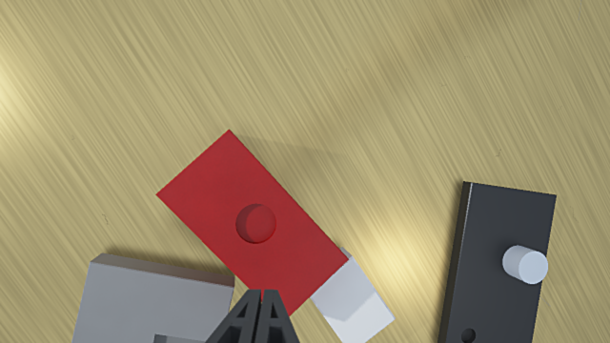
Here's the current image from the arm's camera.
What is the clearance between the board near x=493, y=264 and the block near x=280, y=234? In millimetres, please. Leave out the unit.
82

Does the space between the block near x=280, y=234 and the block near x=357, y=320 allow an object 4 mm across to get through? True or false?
true

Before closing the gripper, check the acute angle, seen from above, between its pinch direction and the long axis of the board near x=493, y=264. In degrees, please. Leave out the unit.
82

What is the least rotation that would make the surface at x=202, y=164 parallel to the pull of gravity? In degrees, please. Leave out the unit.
90

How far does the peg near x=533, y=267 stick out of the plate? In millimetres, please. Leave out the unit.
14

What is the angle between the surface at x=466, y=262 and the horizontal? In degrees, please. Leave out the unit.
0

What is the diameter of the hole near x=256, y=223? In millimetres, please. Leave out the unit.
19

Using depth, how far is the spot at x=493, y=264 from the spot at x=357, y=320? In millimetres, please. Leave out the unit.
95

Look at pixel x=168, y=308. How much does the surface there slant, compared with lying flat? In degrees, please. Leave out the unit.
0

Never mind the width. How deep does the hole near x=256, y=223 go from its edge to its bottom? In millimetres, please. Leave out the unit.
3

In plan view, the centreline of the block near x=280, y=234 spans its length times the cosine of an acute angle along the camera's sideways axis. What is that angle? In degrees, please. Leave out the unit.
48

